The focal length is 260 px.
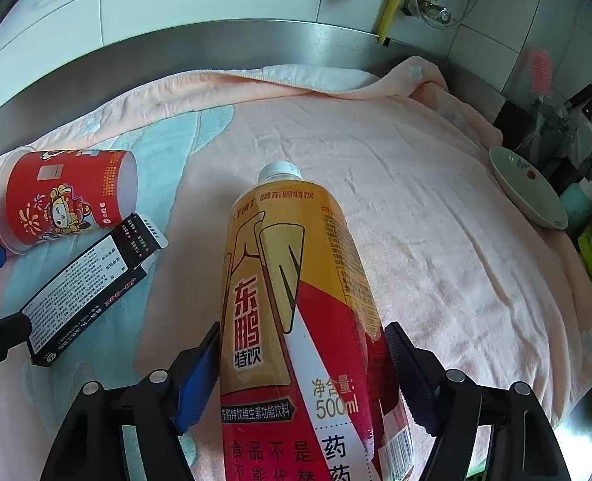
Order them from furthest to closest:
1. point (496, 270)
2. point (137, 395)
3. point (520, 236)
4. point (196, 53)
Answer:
point (196, 53)
point (520, 236)
point (496, 270)
point (137, 395)

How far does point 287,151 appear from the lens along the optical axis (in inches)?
9.43

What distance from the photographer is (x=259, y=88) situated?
301 mm

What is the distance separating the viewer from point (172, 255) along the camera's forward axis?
159 millimetres

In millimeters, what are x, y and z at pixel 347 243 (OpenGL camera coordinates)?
(22, -1, -107)

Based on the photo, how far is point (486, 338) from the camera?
0.144 meters

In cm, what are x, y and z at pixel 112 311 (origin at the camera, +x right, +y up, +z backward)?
(-11.9, -4.3, -13.0)

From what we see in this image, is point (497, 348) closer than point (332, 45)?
Yes

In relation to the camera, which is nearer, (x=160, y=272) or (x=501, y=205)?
(x=160, y=272)

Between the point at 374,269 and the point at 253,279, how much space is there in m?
0.105

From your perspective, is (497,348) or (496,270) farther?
(496,270)

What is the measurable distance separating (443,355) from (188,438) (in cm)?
16.2

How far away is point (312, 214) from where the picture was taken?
10.7cm

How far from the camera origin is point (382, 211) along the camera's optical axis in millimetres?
206

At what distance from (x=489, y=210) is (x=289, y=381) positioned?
0.289 metres

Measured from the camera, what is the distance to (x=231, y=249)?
112 millimetres

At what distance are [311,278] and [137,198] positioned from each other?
0.179 m

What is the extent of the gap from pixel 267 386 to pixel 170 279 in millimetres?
111

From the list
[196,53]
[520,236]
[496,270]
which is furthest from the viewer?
[196,53]

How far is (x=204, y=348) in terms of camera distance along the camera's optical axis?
3.49 inches

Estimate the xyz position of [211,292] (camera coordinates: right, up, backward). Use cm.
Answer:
(-5.1, -3.1, -14.8)

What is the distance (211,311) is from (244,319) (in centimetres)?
6.5

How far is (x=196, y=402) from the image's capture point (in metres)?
0.072
